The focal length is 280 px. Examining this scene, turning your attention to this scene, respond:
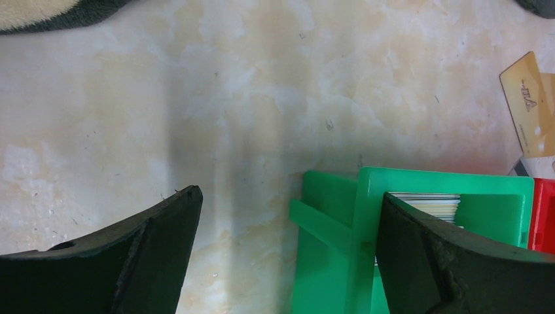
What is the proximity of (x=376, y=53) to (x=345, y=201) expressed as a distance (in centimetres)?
12.4

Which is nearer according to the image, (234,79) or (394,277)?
(394,277)

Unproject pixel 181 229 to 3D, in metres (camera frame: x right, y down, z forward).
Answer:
(-0.043, 0.031, 0.121)

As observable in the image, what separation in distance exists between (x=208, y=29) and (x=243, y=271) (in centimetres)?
15.2

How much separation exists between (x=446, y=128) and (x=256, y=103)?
168 mm

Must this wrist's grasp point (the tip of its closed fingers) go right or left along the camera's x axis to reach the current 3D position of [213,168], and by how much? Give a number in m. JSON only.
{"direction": "left", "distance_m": 0.042}

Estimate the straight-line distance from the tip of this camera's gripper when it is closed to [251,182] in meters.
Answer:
0.04

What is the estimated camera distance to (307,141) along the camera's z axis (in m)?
0.19

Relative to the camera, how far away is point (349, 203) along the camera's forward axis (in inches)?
5.66

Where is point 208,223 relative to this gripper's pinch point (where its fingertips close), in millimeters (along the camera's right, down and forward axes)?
(-45, 21, 24)

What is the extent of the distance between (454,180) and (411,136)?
9.3 centimetres

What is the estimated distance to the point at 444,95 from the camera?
0.777 feet

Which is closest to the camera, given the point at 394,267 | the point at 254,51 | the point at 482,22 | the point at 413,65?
the point at 394,267

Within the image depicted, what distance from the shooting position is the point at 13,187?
13.8cm

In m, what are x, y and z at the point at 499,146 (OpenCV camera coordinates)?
(0.206, -0.010, 0.266)

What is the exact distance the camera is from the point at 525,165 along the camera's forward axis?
282mm

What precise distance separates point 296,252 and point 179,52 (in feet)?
0.49

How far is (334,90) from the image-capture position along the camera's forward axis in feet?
0.65

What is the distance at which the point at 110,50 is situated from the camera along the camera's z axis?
0.489 feet

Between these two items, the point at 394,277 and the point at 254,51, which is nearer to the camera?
the point at 394,277

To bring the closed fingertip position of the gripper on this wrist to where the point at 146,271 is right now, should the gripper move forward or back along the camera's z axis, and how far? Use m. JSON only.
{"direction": "back", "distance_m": 0.058}

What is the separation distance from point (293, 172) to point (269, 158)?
0.02 m

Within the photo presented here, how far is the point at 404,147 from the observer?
0.22m

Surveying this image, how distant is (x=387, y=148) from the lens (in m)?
0.22

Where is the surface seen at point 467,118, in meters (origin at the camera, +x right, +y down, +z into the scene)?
(0.164, -0.035, 0.248)

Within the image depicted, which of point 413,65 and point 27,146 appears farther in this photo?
point 413,65

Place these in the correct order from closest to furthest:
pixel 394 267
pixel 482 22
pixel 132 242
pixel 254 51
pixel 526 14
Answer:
pixel 132 242 < pixel 394 267 < pixel 254 51 < pixel 482 22 < pixel 526 14
